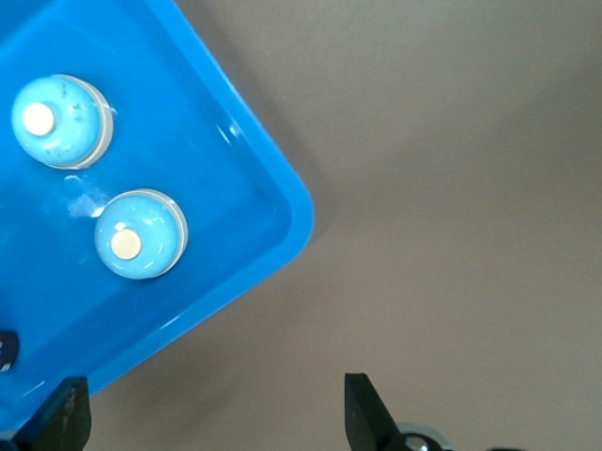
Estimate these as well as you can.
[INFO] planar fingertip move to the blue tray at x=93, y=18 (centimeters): left 9.4 / up 18.7
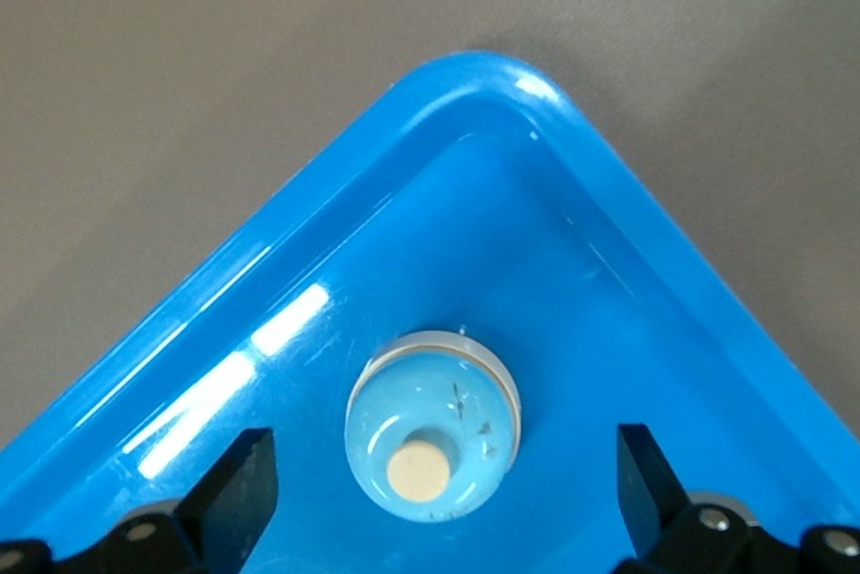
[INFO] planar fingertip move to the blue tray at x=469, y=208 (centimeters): right 0.6 / up 6.0
